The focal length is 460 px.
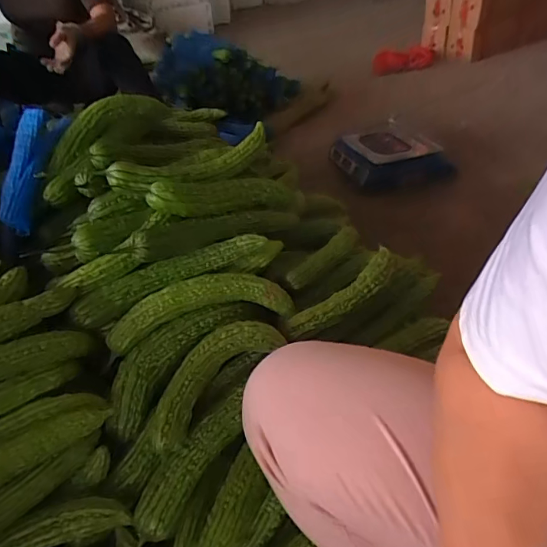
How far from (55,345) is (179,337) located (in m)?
0.14

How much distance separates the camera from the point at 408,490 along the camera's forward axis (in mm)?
351

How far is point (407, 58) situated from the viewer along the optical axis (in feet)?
7.12

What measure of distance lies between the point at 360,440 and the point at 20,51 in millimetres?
1579

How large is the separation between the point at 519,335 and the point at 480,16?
7.852 ft

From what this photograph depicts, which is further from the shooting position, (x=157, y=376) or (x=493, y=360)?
(x=157, y=376)

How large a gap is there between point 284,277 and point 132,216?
0.23 m

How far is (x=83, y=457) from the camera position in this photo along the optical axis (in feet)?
1.73

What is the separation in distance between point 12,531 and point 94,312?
243mm

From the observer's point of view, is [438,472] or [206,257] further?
[206,257]

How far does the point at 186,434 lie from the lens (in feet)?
1.79

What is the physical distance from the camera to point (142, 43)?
2.51 meters

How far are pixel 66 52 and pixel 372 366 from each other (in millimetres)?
1137

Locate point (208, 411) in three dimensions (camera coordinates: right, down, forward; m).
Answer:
(-0.081, 0.172, 0.574)

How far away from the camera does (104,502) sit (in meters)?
0.51

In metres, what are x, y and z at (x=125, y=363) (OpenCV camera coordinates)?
(-0.183, 0.112, 0.572)

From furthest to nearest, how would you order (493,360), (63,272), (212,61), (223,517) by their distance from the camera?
(212,61)
(63,272)
(223,517)
(493,360)

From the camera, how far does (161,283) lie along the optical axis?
60.7 cm

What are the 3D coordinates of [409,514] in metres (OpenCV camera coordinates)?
(0.102, 0.180, 0.347)

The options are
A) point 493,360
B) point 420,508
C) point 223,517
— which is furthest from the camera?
point 223,517

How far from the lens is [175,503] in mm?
521

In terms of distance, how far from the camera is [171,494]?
20.58 inches
